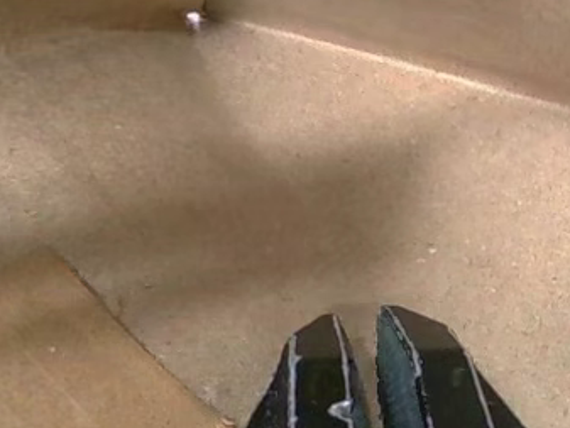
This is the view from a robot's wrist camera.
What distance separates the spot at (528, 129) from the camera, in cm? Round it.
about 13 cm

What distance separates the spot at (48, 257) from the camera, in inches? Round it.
about 4 in

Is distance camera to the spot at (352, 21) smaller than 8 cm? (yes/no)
no

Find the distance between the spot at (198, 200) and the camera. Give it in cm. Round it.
about 12 cm

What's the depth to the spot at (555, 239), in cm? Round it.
about 11 cm

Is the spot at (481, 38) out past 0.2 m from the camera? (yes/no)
no

